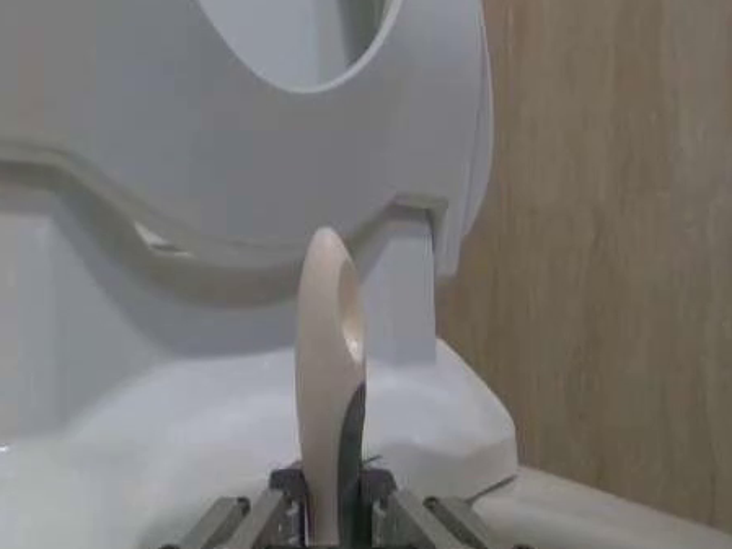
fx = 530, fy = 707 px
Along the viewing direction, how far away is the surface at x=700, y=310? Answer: Roughly 63.4 centimeters.
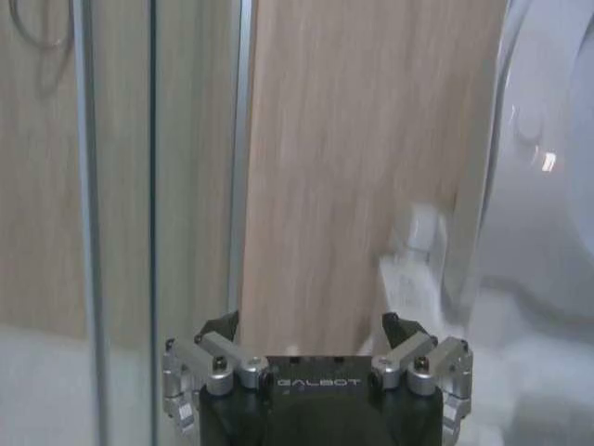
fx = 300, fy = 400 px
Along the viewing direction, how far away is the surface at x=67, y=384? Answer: Roughly 78.5 centimeters.
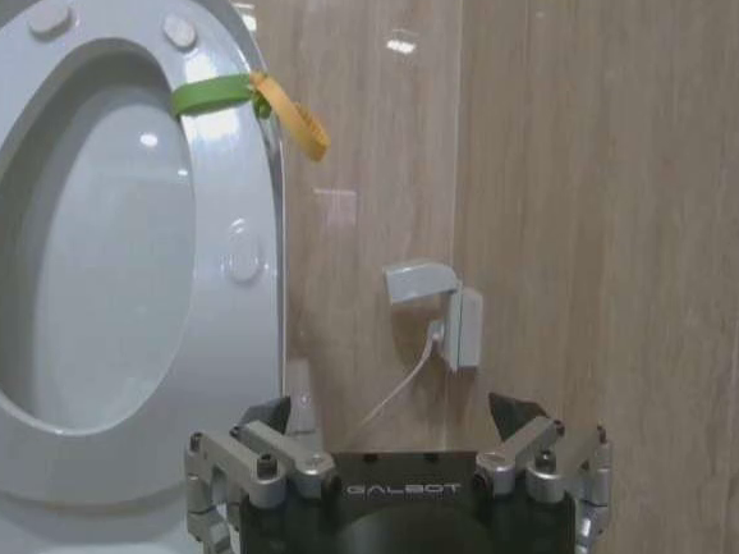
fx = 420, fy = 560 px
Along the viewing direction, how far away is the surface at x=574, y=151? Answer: Roughly 48.6 centimeters.
